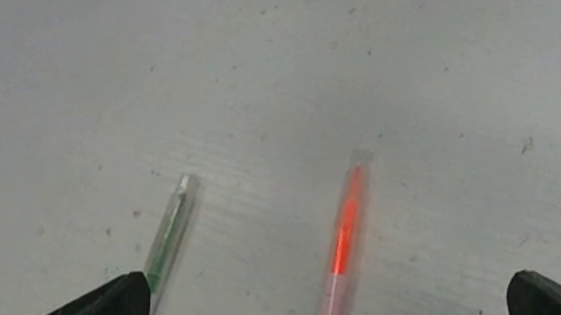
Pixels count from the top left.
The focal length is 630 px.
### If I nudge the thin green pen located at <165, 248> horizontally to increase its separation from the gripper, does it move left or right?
left

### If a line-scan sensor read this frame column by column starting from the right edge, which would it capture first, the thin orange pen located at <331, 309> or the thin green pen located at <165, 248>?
the thin orange pen

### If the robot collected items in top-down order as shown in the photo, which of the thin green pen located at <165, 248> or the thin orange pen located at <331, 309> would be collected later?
the thin orange pen

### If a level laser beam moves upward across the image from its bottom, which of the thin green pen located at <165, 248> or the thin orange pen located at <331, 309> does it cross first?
the thin orange pen

